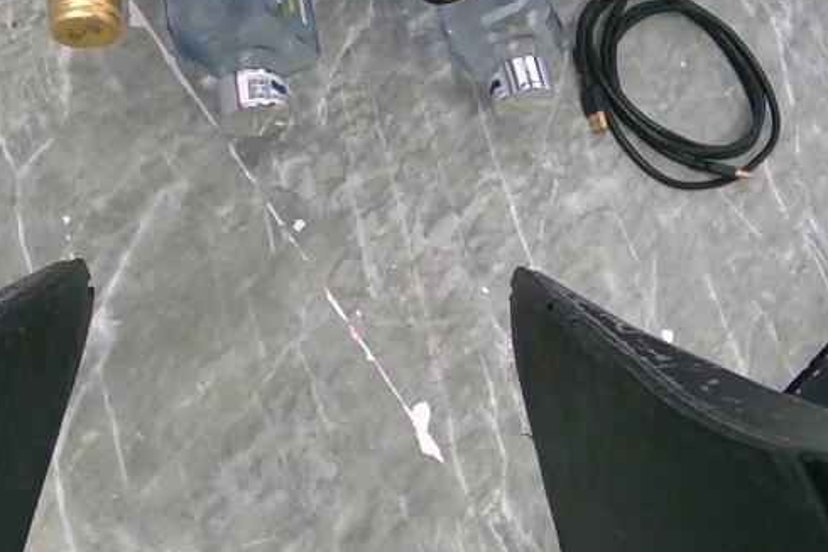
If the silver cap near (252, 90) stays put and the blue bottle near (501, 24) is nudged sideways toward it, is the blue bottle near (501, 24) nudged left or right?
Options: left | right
left
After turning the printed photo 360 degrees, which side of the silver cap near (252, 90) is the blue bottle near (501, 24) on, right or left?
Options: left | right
right
